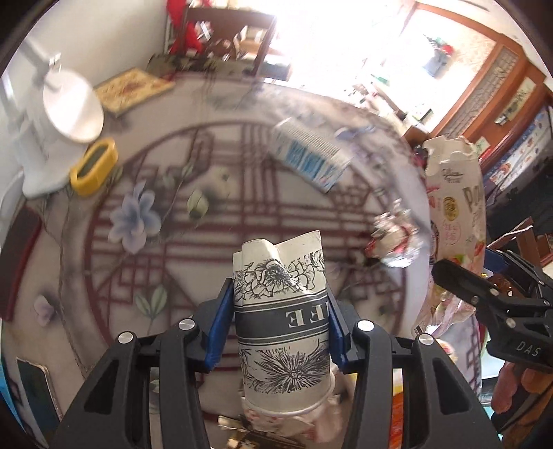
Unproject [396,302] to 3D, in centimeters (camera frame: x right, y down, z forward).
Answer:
(16.2, 9.5, 24.5)

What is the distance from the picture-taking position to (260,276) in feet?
0.294

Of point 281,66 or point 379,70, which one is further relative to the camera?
point 379,70

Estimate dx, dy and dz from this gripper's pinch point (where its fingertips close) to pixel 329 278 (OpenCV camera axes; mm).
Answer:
(61, 18, 106)

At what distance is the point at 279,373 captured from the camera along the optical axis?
76 mm

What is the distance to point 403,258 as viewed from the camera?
9.48 inches

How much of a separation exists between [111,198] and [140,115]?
19.2cm

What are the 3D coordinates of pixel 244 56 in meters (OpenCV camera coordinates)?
(-0.294, -1.597, 1.419)

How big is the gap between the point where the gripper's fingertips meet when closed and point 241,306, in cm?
4.3

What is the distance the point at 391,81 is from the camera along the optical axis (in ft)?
8.203

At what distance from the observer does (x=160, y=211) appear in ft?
0.714

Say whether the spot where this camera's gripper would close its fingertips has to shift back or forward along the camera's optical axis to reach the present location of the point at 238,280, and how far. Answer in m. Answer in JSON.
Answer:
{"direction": "back", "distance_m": 0.036}

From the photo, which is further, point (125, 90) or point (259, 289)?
point (125, 90)

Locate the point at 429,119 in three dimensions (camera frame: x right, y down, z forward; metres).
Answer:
(2.002, -1.482, 1.943)

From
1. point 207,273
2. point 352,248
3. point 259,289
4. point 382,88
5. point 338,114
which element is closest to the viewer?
point 259,289

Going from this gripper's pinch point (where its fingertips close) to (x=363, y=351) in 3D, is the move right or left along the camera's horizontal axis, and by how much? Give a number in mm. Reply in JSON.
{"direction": "right", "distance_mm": 32}

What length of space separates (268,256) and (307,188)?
0.220 m

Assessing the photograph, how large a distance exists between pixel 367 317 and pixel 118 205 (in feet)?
1.086

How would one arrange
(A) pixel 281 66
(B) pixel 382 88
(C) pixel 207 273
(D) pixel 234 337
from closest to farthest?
(D) pixel 234 337
(C) pixel 207 273
(A) pixel 281 66
(B) pixel 382 88

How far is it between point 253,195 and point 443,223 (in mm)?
212

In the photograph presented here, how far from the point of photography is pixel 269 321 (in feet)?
0.269

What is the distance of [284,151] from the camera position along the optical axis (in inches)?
11.26

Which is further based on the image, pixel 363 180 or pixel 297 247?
pixel 363 180

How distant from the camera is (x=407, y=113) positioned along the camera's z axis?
2.046m

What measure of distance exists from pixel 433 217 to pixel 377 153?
1.157ft

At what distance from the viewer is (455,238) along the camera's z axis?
98 millimetres
